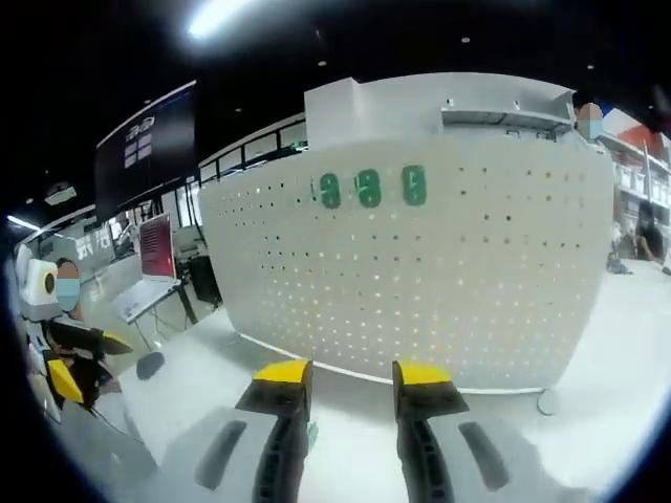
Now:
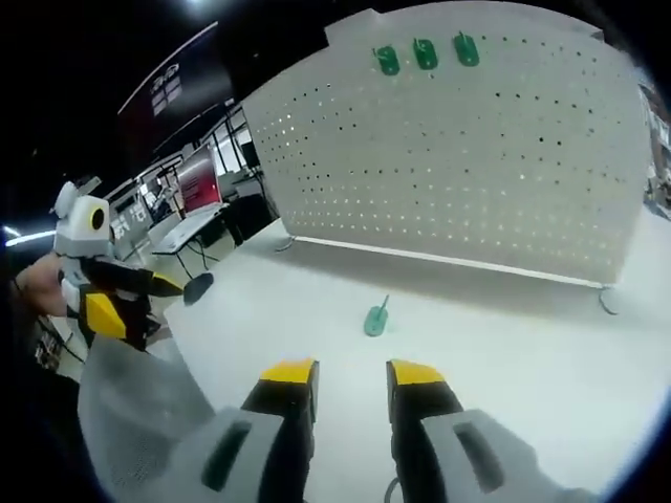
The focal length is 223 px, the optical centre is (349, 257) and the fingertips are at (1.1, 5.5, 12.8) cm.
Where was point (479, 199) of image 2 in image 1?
[429, 324]
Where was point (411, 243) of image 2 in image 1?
[355, 361]
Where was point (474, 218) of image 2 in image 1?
[422, 340]
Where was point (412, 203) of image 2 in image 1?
[359, 323]
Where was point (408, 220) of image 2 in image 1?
[354, 337]
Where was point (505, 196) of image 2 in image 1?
[457, 321]
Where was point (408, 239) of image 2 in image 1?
[353, 354]
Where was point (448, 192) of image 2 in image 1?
[396, 316]
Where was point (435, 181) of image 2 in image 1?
[383, 306]
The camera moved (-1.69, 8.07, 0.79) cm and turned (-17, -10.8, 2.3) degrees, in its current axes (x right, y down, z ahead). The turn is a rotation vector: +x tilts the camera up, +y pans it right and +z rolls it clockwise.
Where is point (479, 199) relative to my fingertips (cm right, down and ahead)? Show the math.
Match in image 1: (429, 324)
Lens distortion: too large to triangulate
Estimated depth: about 25.4 cm
Right of the camera: about 17.5 cm
Down from the camera: about -7.8 cm
Offset = (right, down, depth) - fingertips = (17.5, -7.8, 25.4) - (1.1, 5.5, 12.8) = (16.4, -13.3, 12.6) cm
If I closed now, would that point be between the fingertips? no
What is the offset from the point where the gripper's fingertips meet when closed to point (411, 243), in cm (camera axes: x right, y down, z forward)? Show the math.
Match in image 1: (355, 361)
Lens distortion: too large to triangulate
Estimated depth: about 36.3 cm
Right of the camera: about 10.4 cm
Down from the camera: about -2.3 cm
Offset = (right, down, depth) - fingertips = (10.4, -2.3, 36.3) - (1.1, 5.5, 12.8) = (9.3, -7.8, 23.5) cm
If I closed now, would that point be between the fingertips? no
